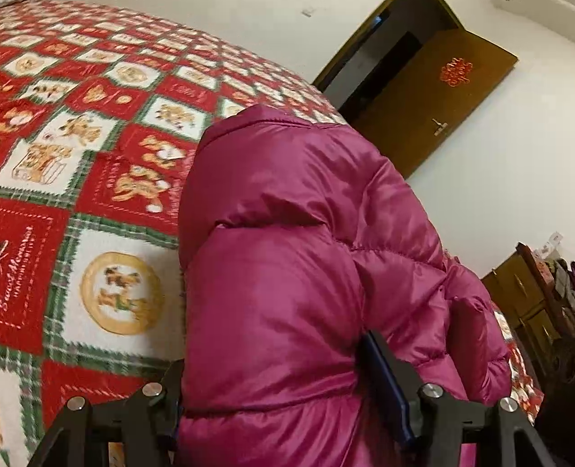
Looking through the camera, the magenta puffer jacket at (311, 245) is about 107 millimetres away.
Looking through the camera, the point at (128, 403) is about 61 millimetres away.
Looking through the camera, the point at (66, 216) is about 141 millimetres away.
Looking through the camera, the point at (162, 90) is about 332 millimetres away.
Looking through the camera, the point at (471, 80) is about 1759 millimetres away.
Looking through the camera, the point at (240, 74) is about 634 millimetres away.
